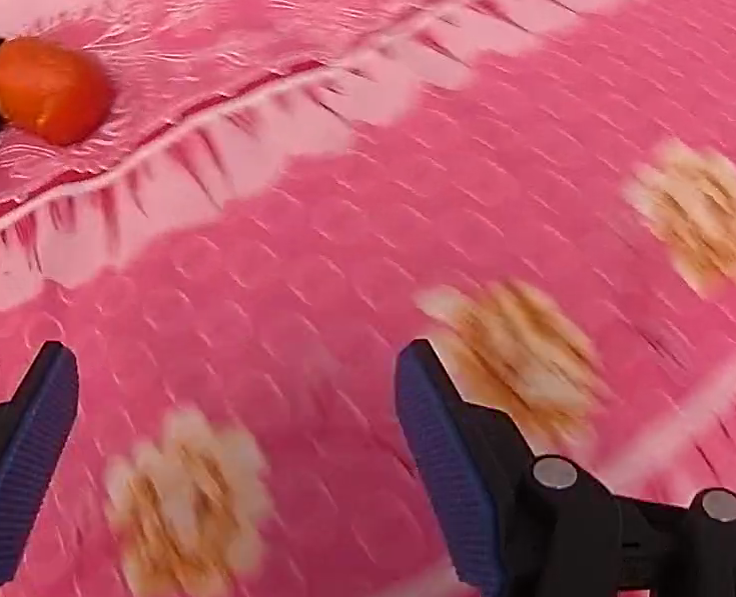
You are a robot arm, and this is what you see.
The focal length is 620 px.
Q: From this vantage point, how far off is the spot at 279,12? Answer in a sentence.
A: The depth is 248mm.
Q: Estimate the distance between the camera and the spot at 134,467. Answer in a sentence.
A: The camera is 154mm from the spot at 134,467.
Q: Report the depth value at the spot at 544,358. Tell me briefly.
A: 155mm from the camera.
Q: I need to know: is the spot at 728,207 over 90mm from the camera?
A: yes
